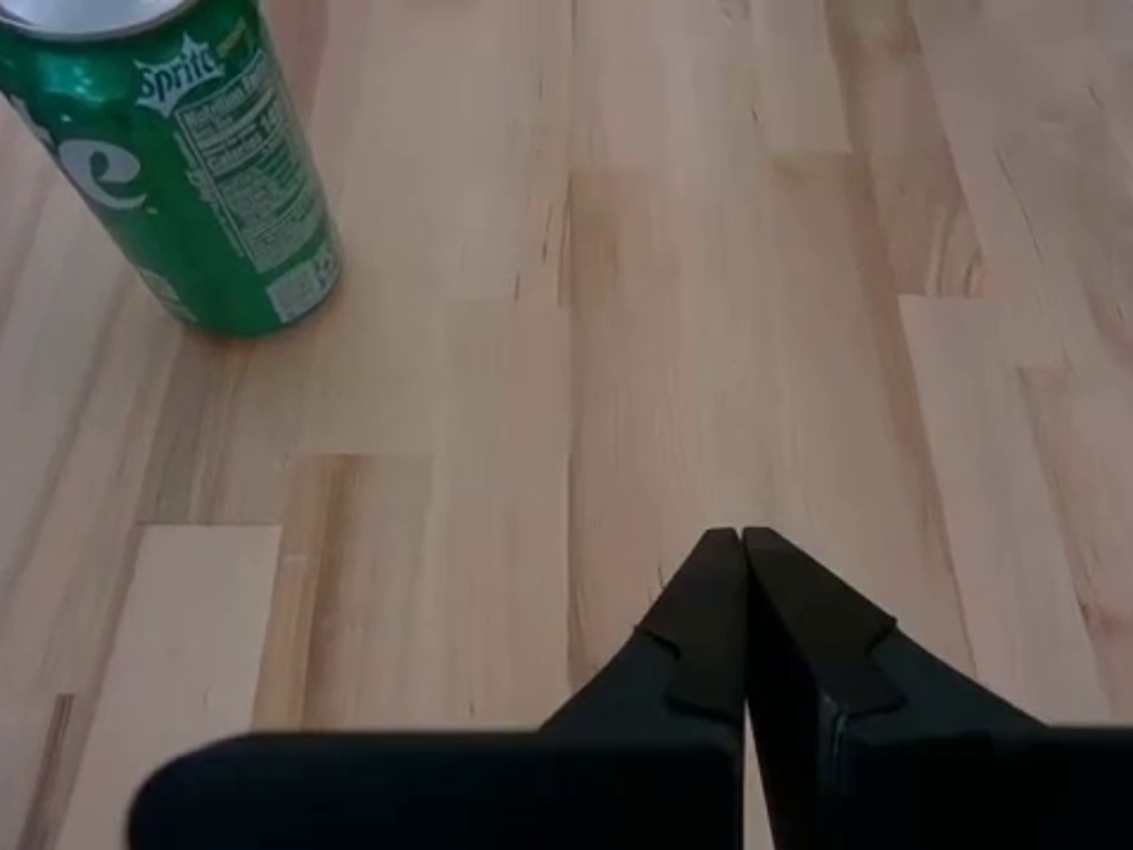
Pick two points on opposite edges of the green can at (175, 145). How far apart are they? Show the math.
Actual size ≈ 6.1 cm
Edge pixels: (72, 182), (290, 105)
Size in the image = √((290 − 72)² + (182 − 105)²) = 231 px
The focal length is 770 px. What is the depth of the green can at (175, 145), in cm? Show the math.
Depth = focal length × actual size ÷ size in the image = 770 × 6.1 ÷ 231 = 20.3 cm
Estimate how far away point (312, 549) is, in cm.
24.7
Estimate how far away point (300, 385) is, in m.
0.271
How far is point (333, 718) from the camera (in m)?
0.227
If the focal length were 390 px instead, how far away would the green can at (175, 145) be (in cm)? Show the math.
Depth = focal length × actual size ÷ size in the image = 390 × 6.1 ÷ 231 = 10.3 cm
